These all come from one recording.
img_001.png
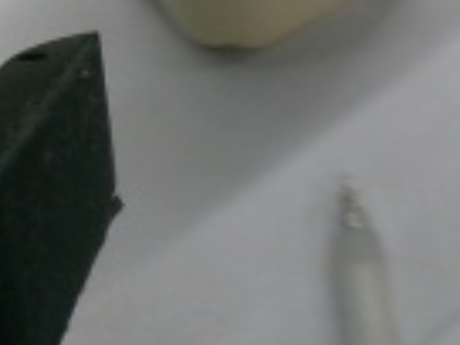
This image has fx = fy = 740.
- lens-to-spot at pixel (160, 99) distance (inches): 8.0
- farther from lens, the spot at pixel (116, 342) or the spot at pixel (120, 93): spot at pixel (120, 93)
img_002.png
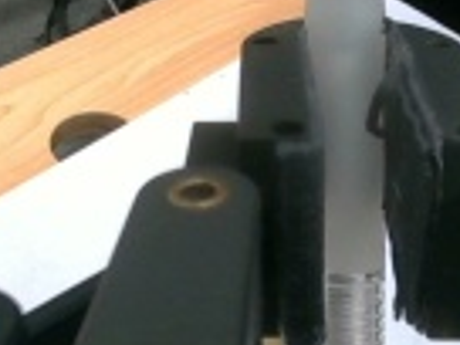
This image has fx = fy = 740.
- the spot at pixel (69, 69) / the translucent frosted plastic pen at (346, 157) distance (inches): 15.1
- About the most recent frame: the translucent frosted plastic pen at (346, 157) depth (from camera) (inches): 3.9
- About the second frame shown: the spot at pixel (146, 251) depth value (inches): 2.8
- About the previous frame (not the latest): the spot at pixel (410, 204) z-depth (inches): 7.1
